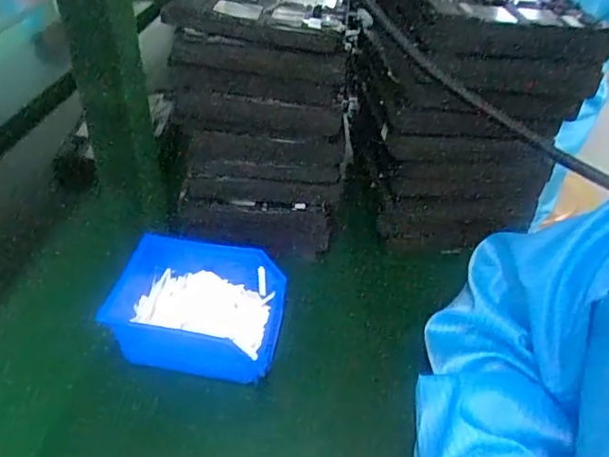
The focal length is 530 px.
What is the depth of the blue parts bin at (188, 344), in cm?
49.3
